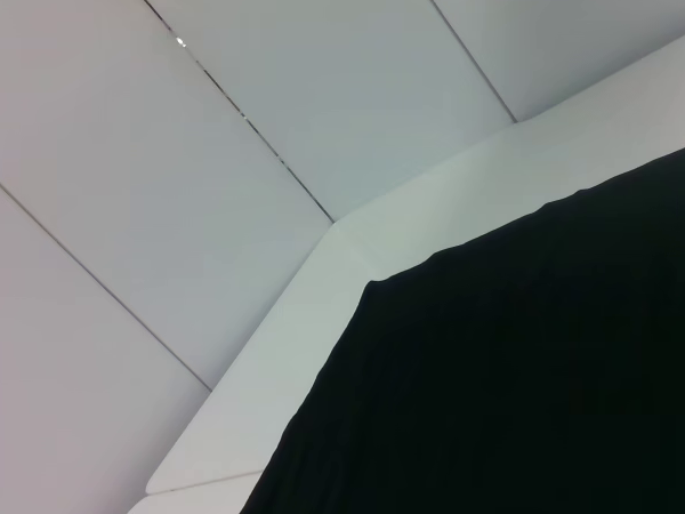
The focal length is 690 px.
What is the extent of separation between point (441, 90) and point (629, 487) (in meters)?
0.687

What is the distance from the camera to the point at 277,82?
1.050 meters

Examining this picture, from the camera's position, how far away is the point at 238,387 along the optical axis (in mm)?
892

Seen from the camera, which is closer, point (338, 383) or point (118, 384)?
point (338, 383)

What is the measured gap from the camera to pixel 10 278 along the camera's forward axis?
2.777 ft

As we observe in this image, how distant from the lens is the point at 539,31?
2.790ft

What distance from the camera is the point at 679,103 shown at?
66.6 cm

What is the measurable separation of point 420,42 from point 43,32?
0.505m

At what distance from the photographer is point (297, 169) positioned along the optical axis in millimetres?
1152

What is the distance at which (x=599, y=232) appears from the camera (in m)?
0.574

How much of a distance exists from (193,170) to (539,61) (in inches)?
20.44

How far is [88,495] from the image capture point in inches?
32.48

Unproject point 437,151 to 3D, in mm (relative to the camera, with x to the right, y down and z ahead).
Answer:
(141, -156, 1018)

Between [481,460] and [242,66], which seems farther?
[242,66]

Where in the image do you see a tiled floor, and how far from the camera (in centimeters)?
(211, 147), 107.6 centimeters

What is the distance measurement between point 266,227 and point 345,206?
0.468ft

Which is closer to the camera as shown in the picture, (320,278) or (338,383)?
(338,383)

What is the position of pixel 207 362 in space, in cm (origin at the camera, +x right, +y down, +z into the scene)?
(-19.2, 15.0, 98.7)
